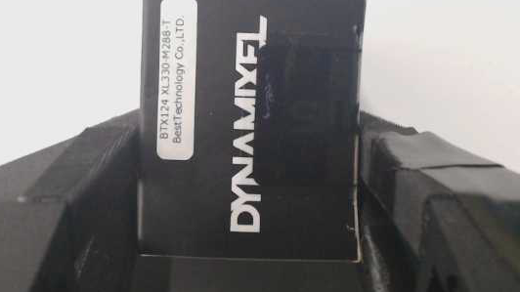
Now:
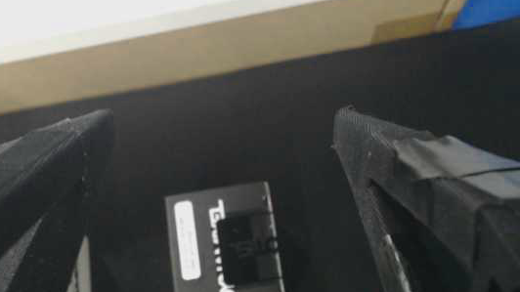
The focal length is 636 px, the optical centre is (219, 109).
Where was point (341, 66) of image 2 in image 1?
hidden
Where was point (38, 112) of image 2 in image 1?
out of view
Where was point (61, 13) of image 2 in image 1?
out of view
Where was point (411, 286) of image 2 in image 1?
on the gripper
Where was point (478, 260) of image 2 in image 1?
on the gripper
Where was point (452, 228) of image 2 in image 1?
on the gripper
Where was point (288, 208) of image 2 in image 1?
out of view
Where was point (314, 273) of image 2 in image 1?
out of view
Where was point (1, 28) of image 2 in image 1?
out of view
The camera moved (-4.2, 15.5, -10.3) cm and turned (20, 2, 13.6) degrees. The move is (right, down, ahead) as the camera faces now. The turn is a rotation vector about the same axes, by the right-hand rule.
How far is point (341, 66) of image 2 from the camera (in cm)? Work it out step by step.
Same point in image 1: hidden, so can't triangulate
Depth by eye ≈ 36.5 cm
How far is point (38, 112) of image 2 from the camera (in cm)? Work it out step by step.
Same point in image 1: out of view, so can't triangulate
Depth by eye ≈ 37.5 cm
